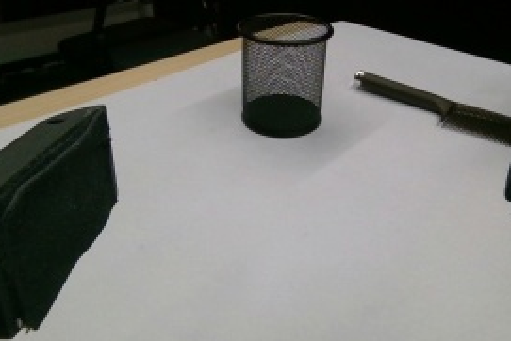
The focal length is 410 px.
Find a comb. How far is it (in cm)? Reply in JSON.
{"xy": [485, 125], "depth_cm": 42.1}
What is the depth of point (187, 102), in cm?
45.7
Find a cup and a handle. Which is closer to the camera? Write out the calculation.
Cup: pixel (272, 106), depth ≈ 38.3 cm
Handle: pixel (374, 83), depth ≈ 48.1 cm
Comparison: 38.3 < 48.1
Answer: cup
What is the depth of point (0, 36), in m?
1.505
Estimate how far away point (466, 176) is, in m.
0.353
